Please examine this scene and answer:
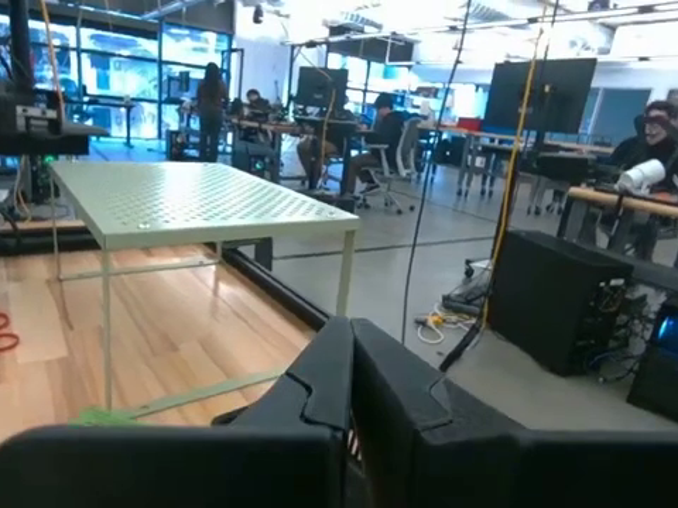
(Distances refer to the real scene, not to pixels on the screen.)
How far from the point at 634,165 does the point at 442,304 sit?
4.182ft

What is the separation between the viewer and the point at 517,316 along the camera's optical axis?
246.4 cm

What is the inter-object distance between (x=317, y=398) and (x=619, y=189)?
2.333 metres

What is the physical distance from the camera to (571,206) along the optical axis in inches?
94.03

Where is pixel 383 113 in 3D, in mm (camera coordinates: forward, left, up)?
(4840, -457, 1475)

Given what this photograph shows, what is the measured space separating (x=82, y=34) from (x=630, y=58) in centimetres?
490.2

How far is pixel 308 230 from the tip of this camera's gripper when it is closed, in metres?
0.297

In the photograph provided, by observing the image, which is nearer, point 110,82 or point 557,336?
point 557,336

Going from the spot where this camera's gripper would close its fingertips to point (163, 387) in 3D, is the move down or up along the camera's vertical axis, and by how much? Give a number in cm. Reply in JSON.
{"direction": "down", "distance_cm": 9.9}

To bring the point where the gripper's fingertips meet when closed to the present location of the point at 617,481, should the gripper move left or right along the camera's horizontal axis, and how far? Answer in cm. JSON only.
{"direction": "right", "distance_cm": 1.8}

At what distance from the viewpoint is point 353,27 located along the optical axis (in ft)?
15.362

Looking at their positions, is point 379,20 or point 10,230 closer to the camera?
point 10,230

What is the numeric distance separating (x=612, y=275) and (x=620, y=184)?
0.431 metres

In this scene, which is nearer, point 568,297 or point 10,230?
point 10,230

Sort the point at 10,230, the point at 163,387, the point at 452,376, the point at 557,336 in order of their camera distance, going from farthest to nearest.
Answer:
1. the point at 557,336
2. the point at 452,376
3. the point at 10,230
4. the point at 163,387

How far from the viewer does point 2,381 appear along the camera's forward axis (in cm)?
36.6

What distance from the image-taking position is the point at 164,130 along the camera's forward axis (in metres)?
4.340

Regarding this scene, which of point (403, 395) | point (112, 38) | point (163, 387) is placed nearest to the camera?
point (403, 395)

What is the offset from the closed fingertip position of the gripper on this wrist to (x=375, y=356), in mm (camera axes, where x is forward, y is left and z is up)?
(-27, -2, 1)

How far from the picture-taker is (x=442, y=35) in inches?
188.78

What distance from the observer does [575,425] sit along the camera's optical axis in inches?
73.71

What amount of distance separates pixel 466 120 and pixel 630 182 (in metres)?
2.991

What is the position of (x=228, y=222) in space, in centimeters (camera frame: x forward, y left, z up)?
(36.6, 9.0, 2.6)

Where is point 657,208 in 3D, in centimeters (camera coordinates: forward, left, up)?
(194.3, -130.6, 18.9)

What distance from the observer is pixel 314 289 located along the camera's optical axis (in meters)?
2.934

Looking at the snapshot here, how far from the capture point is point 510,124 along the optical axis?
3.046 metres

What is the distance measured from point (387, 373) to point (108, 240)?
0.283 meters
